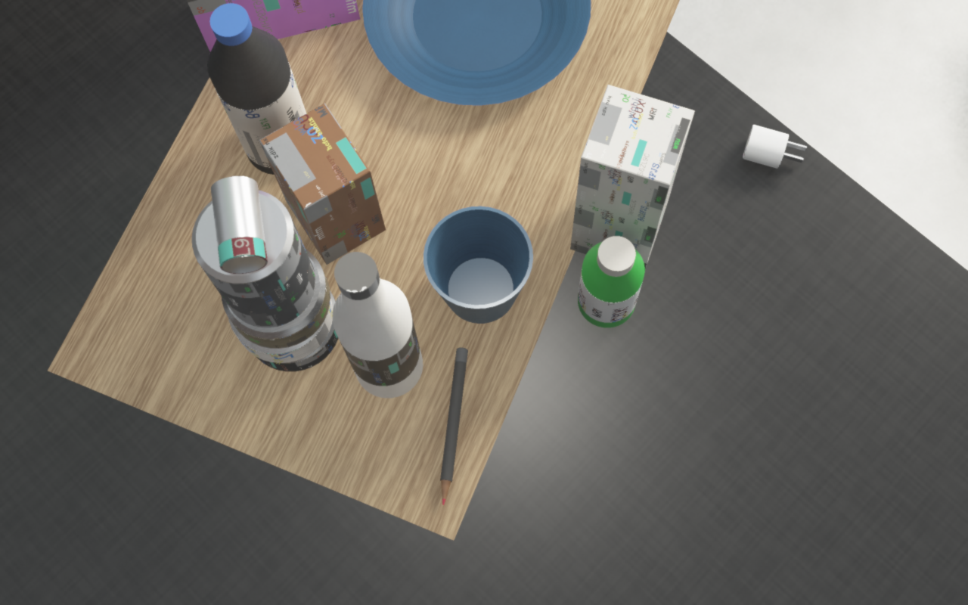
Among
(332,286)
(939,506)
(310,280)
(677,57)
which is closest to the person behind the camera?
(310,280)

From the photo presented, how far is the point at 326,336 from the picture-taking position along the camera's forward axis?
1.010m

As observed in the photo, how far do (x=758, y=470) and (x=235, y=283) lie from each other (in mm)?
466

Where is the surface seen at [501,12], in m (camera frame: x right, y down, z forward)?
(0.017, -0.282, 1.154)

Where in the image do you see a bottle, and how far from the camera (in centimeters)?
(375, 328), 88.1 centimeters

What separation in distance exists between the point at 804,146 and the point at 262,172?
1.636ft

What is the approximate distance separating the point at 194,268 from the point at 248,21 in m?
0.257

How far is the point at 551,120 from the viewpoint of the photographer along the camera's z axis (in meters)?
1.118

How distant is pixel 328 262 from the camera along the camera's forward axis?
3.514ft

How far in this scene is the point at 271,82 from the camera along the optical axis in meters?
0.968

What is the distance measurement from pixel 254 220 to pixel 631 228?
0.323 metres

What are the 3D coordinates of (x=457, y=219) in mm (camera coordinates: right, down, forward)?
(-23, -70, 1007)

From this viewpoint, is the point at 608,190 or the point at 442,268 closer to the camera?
the point at 608,190

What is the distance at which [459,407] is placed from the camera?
1019 mm

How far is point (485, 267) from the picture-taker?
1.066 meters

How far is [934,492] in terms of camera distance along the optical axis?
3.262 feet

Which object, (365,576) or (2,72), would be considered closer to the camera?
(365,576)

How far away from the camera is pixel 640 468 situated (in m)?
1.007
